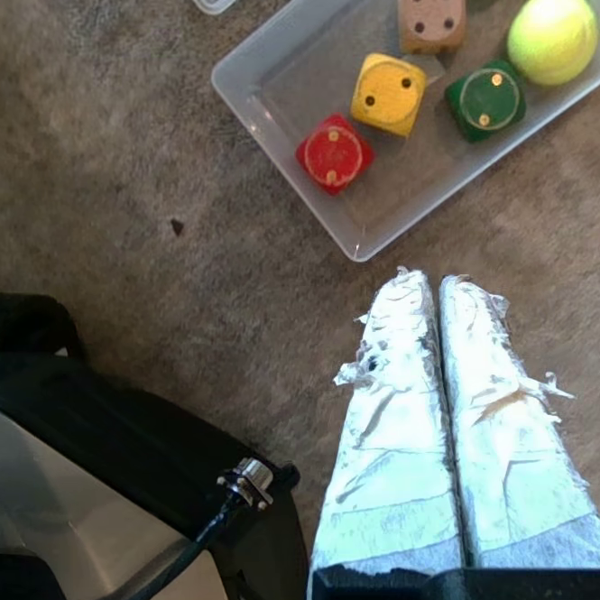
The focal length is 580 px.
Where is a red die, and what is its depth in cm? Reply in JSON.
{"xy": [334, 152], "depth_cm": 45.7}
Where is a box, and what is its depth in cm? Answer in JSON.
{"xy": [382, 236], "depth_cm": 47.1}
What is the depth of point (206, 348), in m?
0.56
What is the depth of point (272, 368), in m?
0.57
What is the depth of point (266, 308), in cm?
55.1
